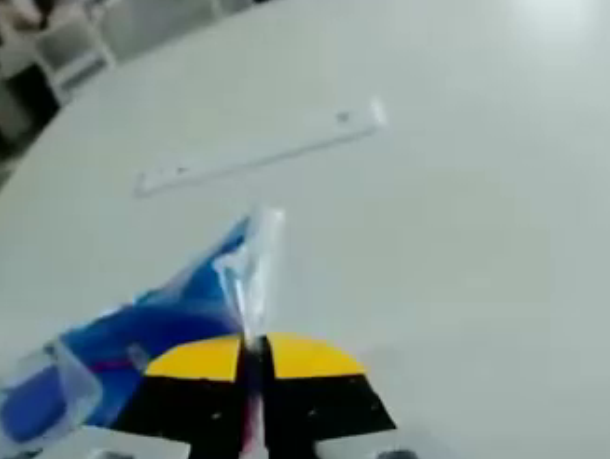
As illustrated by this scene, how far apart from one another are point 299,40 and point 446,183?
0.416 m

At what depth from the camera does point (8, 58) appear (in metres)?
2.325

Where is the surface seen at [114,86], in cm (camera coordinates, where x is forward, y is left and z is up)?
(80.2, 44.1, 32.6)

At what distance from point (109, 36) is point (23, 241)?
72.8cm

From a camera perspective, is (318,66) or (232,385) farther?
(318,66)

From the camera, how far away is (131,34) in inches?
35.66

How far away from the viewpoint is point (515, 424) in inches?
7.00

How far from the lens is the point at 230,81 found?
0.577m

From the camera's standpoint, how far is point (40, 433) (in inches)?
8.85

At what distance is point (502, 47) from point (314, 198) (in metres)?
0.298

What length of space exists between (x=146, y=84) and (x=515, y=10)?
0.688 metres

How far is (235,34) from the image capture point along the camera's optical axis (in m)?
0.730

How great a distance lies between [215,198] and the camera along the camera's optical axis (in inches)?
15.44

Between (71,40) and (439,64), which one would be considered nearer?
(439,64)

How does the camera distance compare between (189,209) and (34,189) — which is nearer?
(189,209)

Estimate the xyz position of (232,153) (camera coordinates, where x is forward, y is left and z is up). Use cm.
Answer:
(43.6, 8.2, 8.5)

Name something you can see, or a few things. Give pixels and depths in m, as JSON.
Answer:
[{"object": "white table", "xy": [521, 150], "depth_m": 0.297}, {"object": "blue plastic packet", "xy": [219, 280], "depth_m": 0.124}]

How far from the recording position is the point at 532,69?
0.352m
